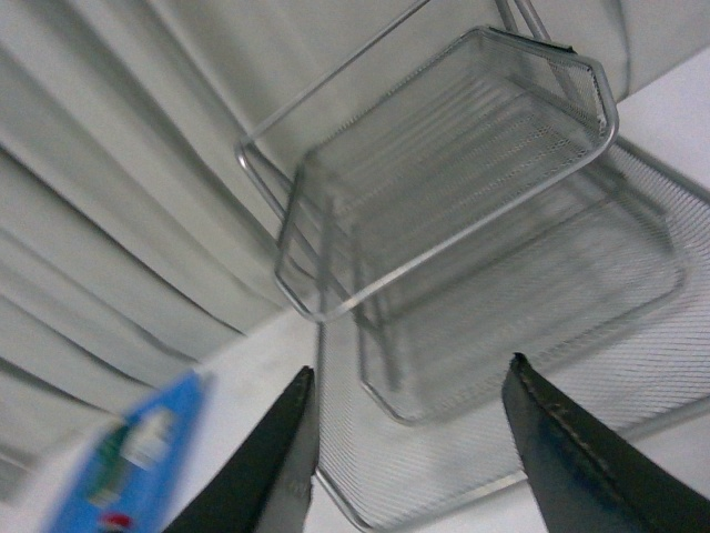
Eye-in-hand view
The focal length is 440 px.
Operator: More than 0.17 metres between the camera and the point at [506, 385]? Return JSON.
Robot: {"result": false}
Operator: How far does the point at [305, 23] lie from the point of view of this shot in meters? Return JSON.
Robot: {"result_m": 0.493}
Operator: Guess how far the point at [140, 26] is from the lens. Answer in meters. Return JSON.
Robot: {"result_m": 0.466}
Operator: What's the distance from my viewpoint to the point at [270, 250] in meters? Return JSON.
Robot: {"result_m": 0.635}
